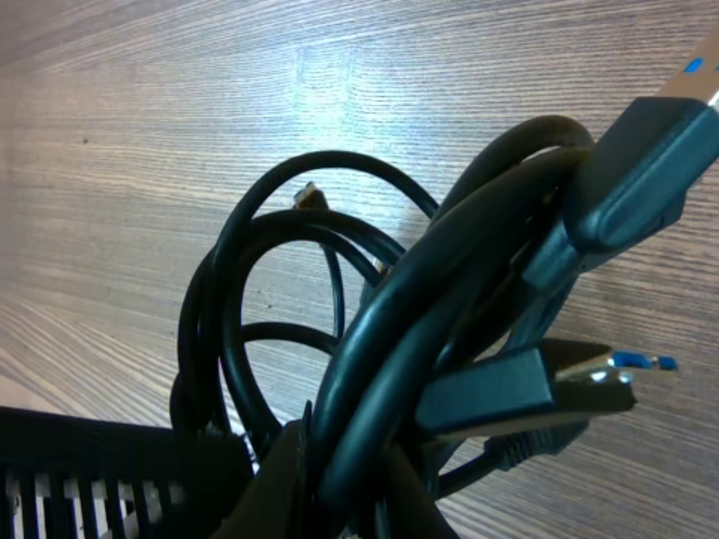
Operator: What depth would a depth sensor at the camera report for the spot at (x=474, y=291)?
Robot: Close to 6 cm.
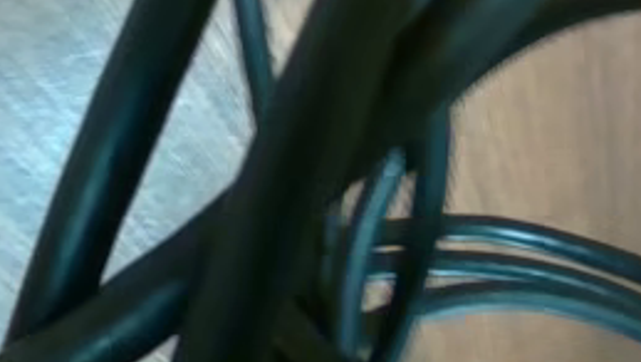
Operator: What depth would a depth sensor at the camera report for the spot at (x=476, y=338)?
Robot: Close to 42 cm.
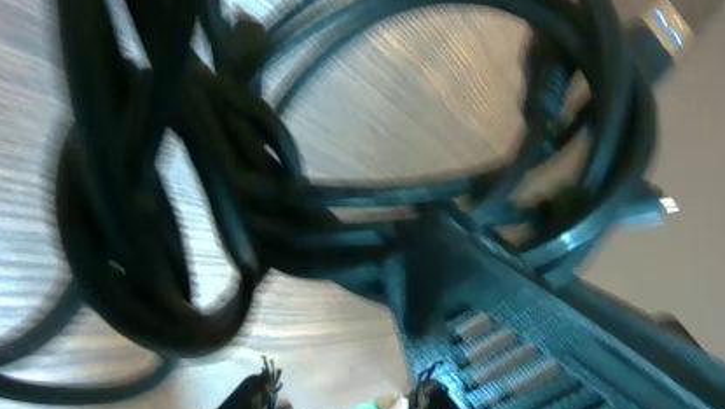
Operator: What depth would a depth sensor at the camera report for the spot at (x=133, y=191)?
Robot: Close to 11 cm.
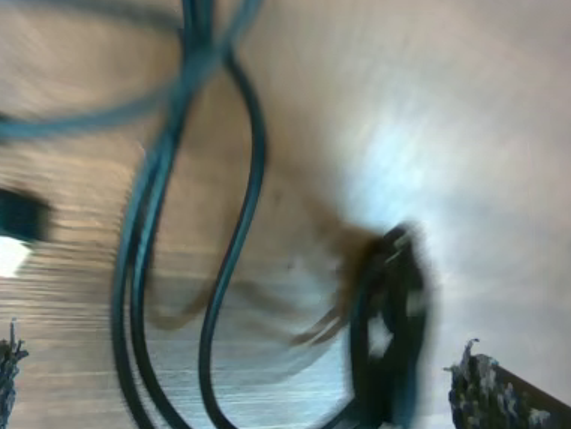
Operator: What depth would a depth sensor at the camera report for the spot at (x=272, y=84)?
Robot: Close to 20 cm.
